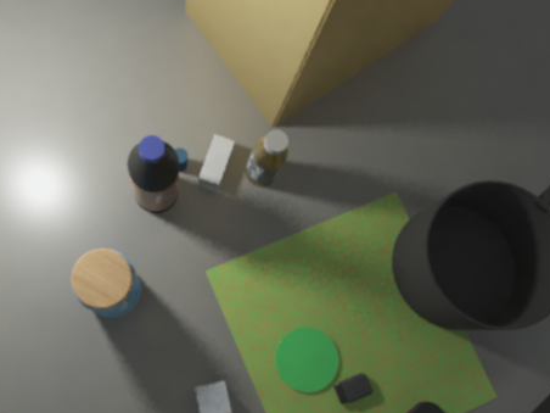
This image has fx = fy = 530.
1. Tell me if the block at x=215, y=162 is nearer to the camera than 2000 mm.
Yes
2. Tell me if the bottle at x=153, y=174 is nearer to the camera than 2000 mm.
Yes
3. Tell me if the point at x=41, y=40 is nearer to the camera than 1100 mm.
Yes
